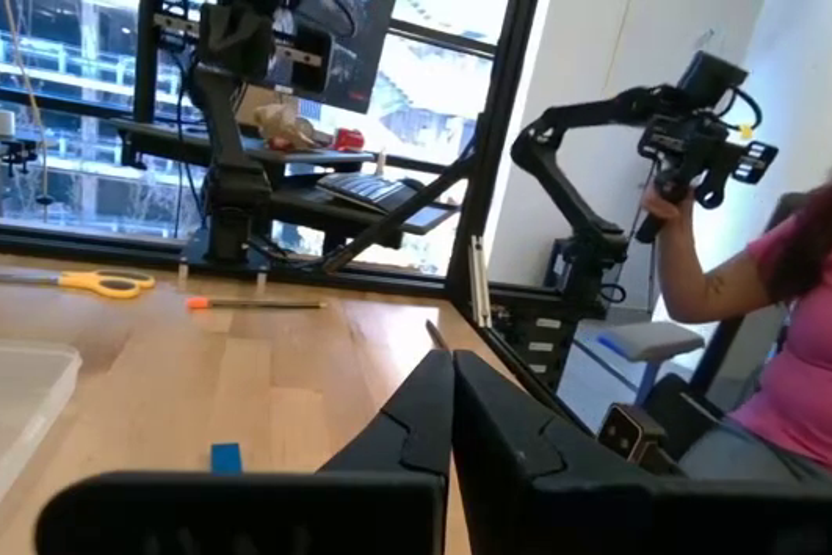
<question>How much must you move, and which ways, to put your fingers on the small blue block near 224,452 in cm?</question>
<answer>left by 14.6, down by 18.8, forward by 21.5</answer>
